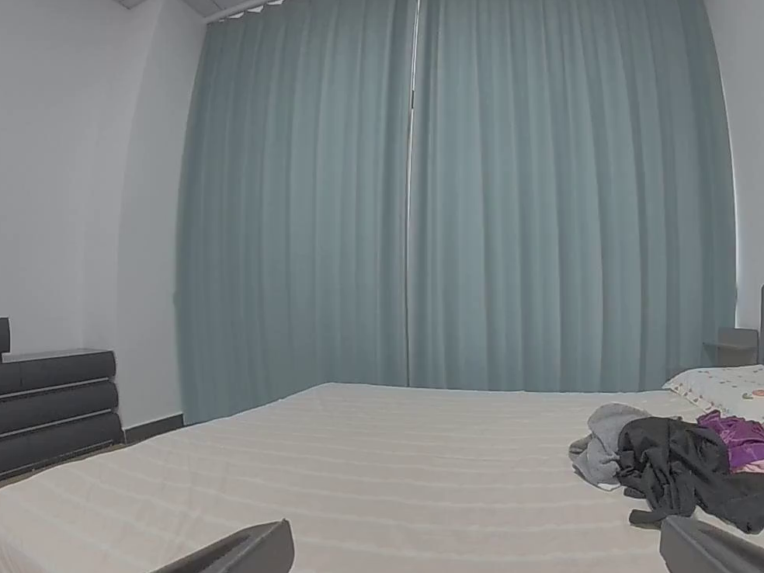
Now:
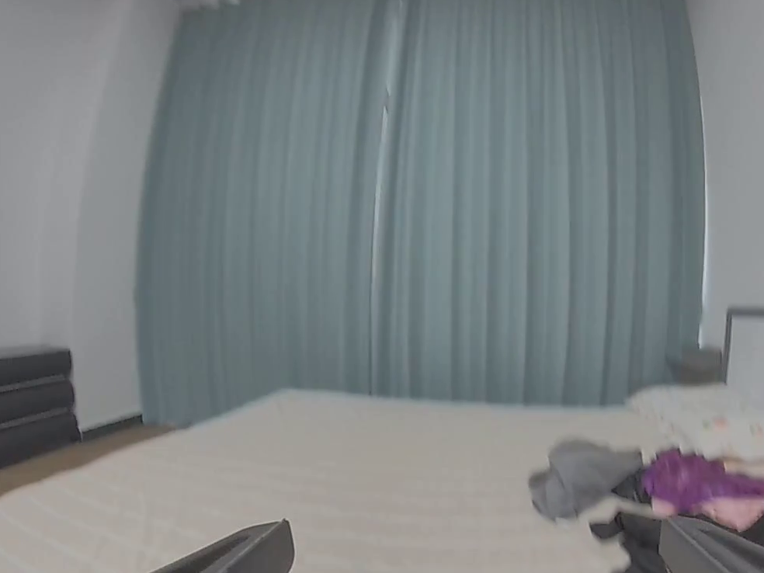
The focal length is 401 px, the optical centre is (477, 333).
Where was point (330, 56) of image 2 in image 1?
[355, 60]
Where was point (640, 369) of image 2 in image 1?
[678, 353]
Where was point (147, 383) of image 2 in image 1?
[187, 383]
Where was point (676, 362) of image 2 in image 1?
[713, 345]
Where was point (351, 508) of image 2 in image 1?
[392, 476]
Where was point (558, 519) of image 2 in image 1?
[600, 483]
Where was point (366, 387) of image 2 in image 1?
[403, 380]
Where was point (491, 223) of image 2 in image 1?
[521, 212]
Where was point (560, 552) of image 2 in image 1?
[604, 511]
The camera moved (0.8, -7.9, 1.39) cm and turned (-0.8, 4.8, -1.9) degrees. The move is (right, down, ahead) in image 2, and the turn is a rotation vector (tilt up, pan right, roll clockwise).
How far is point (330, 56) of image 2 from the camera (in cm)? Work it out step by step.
In image 1: (355, 60)
Lens distortion: too large to triangulate
Estimated depth ≈ 190.5 cm
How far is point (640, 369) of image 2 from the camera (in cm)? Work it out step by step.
In image 1: (678, 353)
Lens distortion: too large to triangulate
Estimated depth ≈ 195.3 cm
